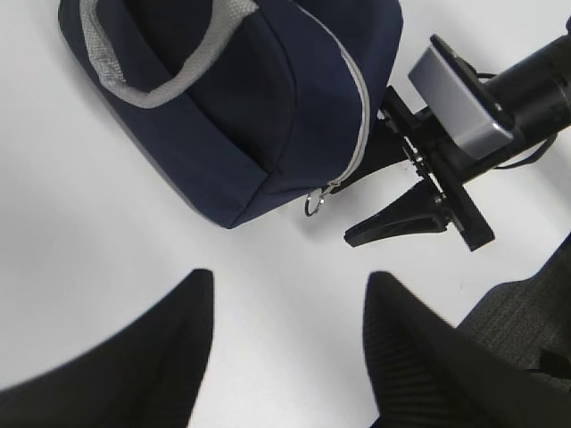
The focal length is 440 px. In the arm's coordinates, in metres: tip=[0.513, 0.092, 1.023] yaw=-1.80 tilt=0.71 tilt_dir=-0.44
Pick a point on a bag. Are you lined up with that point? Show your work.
Bag: pixel (241, 107)
Spot straight below the gripper: (234, 340)
Error right in the picture ≈ -0.012 m
Error up in the picture ≈ 0.128 m
Picture right, in the arm's axes = (cos(yaw), sin(yaw)) = (cos(-1.80), sin(-1.80)) = (-0.227, -0.974)
Picture up, in the arm's axes = (-sin(yaw), cos(yaw)) = (0.974, -0.227)
Move = error right × picture right + error up × picture up = -0.012 × (-0.227, -0.974) + 0.128 × (0.974, -0.227) = (0.127, -0.017) m
New position = tip + move = (0.513, 0.092) + (0.127, -0.017) = (0.640, 0.075) m
Distance to move = √(0.127² + (-0.017)²) = 0.128 m
Lined up (within 0.02 m)? 0.128 ≥ 0.02, so no
